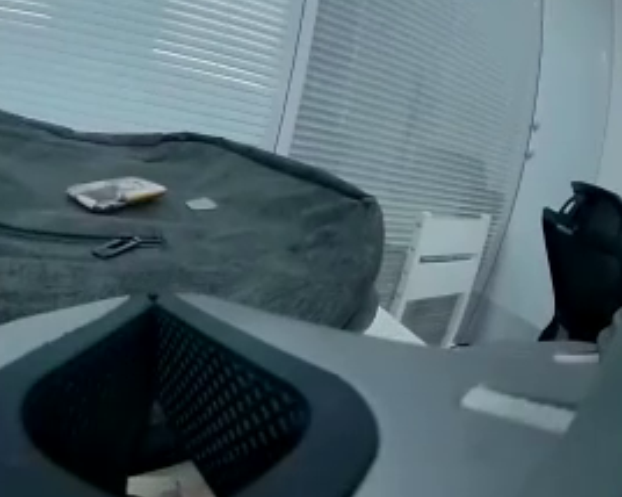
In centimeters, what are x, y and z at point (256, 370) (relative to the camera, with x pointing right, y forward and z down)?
(-1.0, 7.8, 2.6)

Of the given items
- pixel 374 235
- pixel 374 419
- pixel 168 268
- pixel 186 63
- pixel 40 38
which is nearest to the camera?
pixel 374 419

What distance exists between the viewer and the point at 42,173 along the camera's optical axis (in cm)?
20.8

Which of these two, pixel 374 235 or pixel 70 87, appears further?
pixel 70 87

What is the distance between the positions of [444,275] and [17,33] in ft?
4.213

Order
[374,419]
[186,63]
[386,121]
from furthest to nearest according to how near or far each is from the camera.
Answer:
[386,121] > [186,63] > [374,419]

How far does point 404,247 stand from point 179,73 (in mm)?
859

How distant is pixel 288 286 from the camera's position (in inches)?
6.75

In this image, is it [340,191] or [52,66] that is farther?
[52,66]

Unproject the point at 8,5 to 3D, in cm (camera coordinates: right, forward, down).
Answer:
(-51.8, 35.6, -42.0)

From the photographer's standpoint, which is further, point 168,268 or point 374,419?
point 168,268

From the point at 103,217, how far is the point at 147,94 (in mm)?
519

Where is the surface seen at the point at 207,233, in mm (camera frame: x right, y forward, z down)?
(-64, 223, -8)

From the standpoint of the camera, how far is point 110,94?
545mm

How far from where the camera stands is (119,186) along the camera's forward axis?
231 mm

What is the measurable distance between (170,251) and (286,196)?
0.388 feet

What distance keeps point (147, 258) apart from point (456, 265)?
1158 mm

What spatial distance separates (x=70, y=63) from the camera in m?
0.476

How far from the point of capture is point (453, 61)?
1.026m

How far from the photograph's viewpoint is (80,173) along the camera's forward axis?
0.782ft

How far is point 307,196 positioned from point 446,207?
1.077 meters

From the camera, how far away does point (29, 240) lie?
123mm

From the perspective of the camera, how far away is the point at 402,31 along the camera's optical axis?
87.5cm
